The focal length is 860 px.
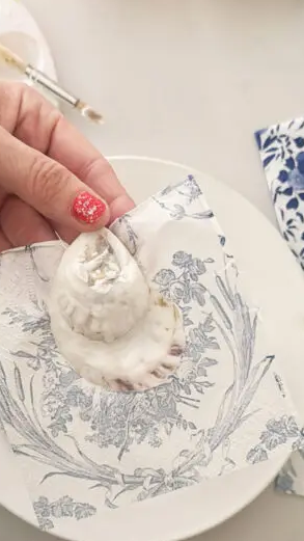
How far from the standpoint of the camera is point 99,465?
0.59m

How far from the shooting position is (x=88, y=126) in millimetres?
772

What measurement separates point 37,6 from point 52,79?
87 mm

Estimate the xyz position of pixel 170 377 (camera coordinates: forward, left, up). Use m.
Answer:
(0.59, -0.01, -0.07)

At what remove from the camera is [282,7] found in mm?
799

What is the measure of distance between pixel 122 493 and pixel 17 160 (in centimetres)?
24

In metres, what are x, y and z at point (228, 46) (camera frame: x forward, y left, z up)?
(0.79, -0.07, 0.20)

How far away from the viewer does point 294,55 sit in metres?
0.79

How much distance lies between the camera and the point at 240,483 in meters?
0.63

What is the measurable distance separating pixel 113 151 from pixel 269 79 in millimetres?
152

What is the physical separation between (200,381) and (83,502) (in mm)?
121

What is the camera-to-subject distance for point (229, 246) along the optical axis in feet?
2.22

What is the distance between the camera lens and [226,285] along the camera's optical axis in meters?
0.59

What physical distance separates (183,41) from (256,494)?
1.34ft

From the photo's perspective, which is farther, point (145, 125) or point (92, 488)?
point (145, 125)

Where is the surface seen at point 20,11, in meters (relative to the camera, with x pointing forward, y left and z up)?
(0.77, 0.11, 0.22)

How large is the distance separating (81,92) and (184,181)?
209 mm

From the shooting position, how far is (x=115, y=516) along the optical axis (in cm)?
62

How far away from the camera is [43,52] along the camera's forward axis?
2.52 feet

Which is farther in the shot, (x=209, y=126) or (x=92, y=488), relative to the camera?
(x=209, y=126)

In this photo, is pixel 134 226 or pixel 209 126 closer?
pixel 134 226
